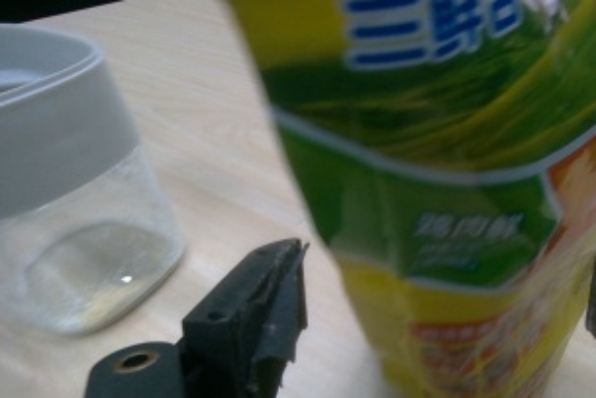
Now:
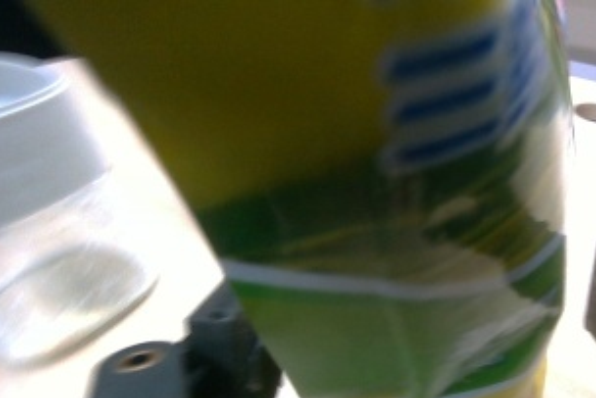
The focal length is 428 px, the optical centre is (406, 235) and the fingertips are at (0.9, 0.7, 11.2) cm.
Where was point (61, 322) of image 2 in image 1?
[97, 294]
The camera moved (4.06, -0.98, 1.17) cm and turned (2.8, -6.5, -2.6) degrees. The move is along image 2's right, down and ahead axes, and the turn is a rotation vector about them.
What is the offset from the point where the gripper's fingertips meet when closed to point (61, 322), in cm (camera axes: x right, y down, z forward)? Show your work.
Same point in image 1: (97, 294)
Lens distortion: small
Without the rotation = (97, 294) rotated by (-2.8, 6.5, 2.6) degrees = (161, 298)
Parallax in x = 161 - 61 = 100 px
Pixels from centre = 161 - 406 = -245 px
Depth = (focal length * move right - pixels from centre * move ahead) / parallax = (428 * 4.06 - (-245) * 1.17) / 100 = (1737.68 - (-286.65)) / 100 = 2024.33 / 100 = 20.2 cm
Right of the camera ≈ -16.5 cm
Down from the camera ≈ 4.2 cm
From the fingertips = (right, down, depth) - fingertips = (-16.5, 4.2, 20.2) - (0.9, 0.7, 11.2) = (-17.4, 3.5, 9.0) cm
Between the fingers? no
